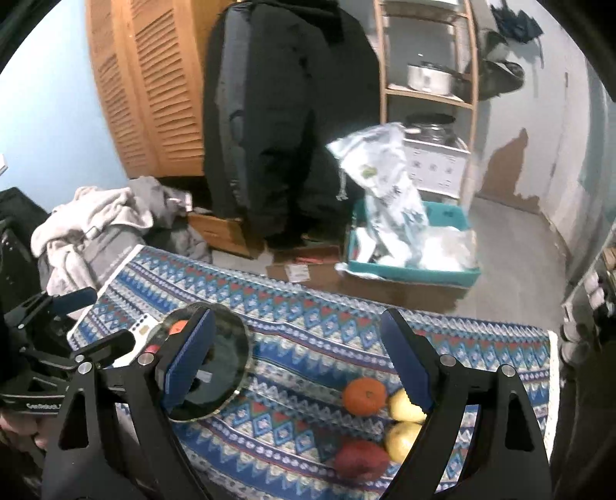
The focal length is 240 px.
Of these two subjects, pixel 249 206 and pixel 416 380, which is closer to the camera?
pixel 416 380

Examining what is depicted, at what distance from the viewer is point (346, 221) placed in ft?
2.223

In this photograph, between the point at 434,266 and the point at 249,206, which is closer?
the point at 434,266

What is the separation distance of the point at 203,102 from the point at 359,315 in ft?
2.279

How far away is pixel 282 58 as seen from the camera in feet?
1.402

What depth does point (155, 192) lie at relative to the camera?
2.723 feet

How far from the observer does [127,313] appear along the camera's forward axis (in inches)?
18.84

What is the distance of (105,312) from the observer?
468 millimetres

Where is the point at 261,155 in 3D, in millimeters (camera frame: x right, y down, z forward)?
(-85, -222, 527)

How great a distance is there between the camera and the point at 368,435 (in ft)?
0.871

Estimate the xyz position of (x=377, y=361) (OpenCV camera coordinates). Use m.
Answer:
(0.134, 0.190, 0.352)

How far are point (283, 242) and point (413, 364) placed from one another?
2.916ft

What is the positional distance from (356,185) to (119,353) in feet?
1.846

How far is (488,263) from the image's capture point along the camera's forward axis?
88.2cm

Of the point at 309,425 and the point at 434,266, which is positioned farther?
the point at 434,266

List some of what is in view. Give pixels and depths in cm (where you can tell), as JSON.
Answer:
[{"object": "red apple", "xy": [360, 459]}, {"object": "plate", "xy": [223, 365], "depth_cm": 37.2}]

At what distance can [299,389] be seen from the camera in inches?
12.81

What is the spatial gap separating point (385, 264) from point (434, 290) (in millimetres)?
144
